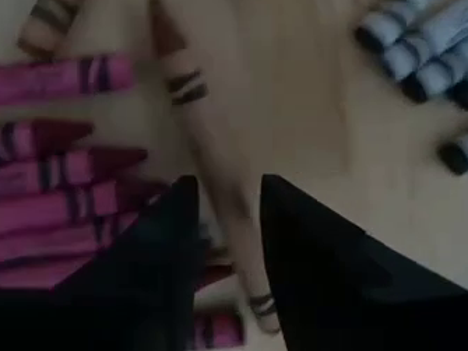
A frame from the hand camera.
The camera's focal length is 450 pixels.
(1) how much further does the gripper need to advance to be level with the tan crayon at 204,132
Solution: ~0.6 centimetres
